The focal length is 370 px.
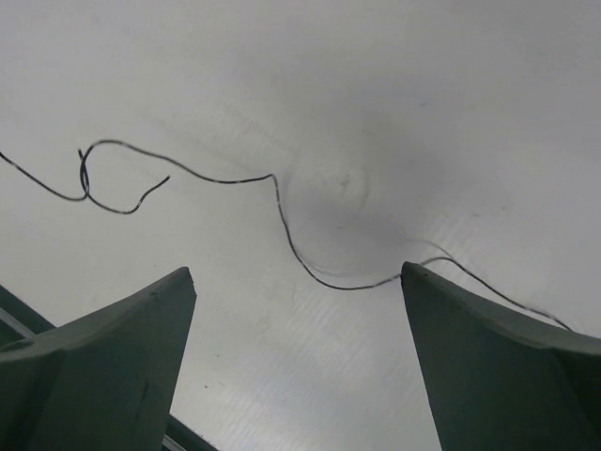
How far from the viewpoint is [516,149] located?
8.77 inches

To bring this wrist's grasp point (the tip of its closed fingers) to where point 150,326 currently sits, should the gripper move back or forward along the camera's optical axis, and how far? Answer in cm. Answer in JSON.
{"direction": "back", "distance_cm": 4.4}

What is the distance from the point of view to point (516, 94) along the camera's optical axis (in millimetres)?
219

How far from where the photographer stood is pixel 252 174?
260 mm

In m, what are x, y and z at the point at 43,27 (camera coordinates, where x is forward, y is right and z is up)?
(0.283, -0.201, 0.158)

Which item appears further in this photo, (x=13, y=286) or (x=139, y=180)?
(x=13, y=286)

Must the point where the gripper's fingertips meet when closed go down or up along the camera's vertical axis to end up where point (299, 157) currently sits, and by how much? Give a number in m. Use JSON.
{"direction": "up", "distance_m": 0.068}

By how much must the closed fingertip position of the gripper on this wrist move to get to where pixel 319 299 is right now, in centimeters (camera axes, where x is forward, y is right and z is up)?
(11.1, 1.4, -3.1)

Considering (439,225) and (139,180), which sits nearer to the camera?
(439,225)

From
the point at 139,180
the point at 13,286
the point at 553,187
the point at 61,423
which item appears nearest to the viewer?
the point at 61,423

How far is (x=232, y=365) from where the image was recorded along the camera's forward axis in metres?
0.28

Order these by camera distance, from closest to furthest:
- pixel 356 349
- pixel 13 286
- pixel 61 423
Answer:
pixel 61 423
pixel 356 349
pixel 13 286

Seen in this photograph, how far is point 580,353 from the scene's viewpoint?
0.06 metres

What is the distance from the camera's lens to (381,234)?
0.806 ft

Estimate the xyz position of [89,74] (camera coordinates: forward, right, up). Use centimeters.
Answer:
(27.9, -16.3, 12.0)

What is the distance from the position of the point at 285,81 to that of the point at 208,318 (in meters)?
0.18

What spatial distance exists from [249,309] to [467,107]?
0.660 feet

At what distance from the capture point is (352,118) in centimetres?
24.1

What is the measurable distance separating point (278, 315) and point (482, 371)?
19.4 centimetres

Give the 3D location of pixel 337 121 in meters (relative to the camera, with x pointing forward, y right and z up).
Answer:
(0.244, 0.024, 0.072)

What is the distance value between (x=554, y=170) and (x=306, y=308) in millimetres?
181

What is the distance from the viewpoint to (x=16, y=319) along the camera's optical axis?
322mm

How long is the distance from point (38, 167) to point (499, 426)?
0.35 meters

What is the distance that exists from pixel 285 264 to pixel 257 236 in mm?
28

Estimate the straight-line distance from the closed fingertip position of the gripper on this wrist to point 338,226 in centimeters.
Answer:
10.7

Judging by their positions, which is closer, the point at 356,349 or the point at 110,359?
the point at 110,359

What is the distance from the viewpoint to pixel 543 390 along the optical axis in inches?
2.52
